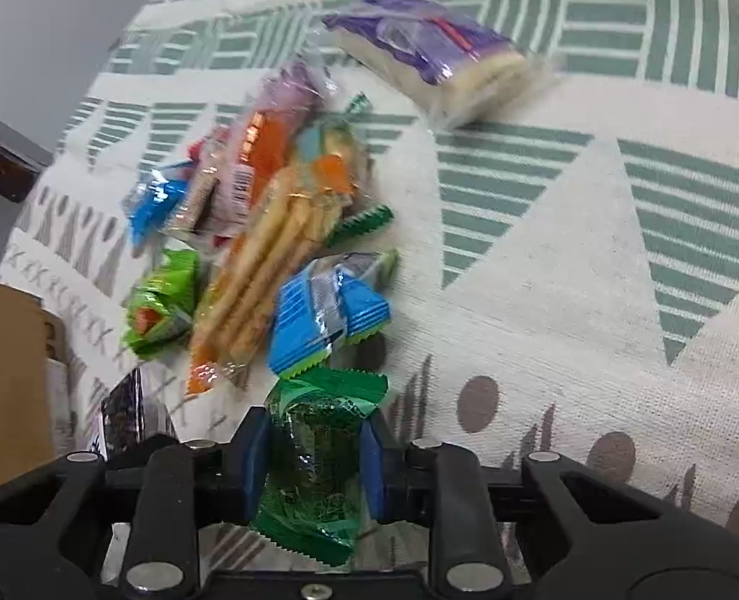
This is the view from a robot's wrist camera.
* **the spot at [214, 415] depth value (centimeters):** 23.0
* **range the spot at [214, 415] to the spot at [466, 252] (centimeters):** 12.9
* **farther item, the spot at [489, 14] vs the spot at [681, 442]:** spot at [489, 14]
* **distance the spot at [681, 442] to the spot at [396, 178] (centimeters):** 15.0
